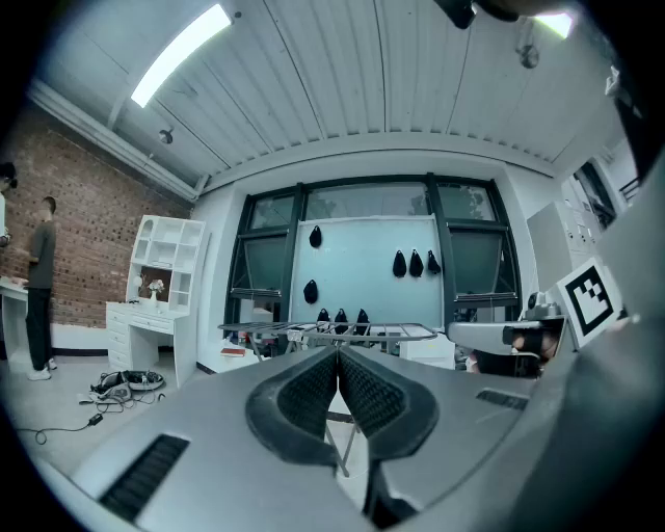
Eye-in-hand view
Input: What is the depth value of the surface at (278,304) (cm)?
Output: 187.9 centimeters
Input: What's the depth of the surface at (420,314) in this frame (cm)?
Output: 140.3 centimeters
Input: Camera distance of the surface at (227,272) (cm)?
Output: 189.3 centimeters
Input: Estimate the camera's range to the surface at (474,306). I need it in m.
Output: 1.226 meters
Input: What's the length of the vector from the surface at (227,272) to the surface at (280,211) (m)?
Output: 1.132 meters
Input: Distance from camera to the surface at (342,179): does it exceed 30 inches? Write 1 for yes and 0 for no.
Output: 1
